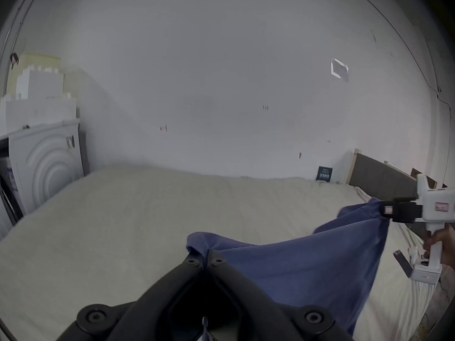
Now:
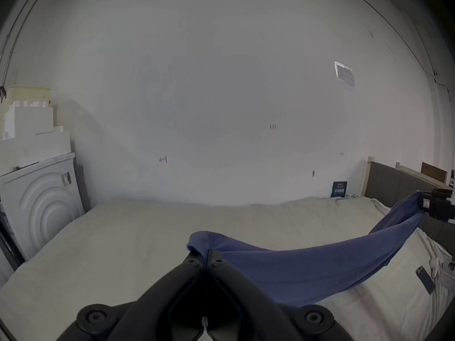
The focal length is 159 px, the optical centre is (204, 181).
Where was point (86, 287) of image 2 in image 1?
[89, 229]
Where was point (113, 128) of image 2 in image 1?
[120, 97]
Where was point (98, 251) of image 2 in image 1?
[101, 202]
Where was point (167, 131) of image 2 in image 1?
[171, 103]
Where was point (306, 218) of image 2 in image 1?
[290, 191]
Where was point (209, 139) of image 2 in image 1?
[208, 113]
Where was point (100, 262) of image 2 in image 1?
[103, 209]
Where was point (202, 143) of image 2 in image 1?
[201, 116]
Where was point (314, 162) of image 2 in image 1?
[301, 145]
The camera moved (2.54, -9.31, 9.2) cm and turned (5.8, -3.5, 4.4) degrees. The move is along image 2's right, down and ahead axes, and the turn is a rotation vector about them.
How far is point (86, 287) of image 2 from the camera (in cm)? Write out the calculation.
Match in image 1: (89, 229)
Lens distortion: too large to triangulate
Estimated depth ≈ 31.5 cm
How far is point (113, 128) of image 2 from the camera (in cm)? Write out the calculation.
Match in image 1: (120, 97)
Lens distortion: too large to triangulate
Estimated depth ≈ 86.0 cm
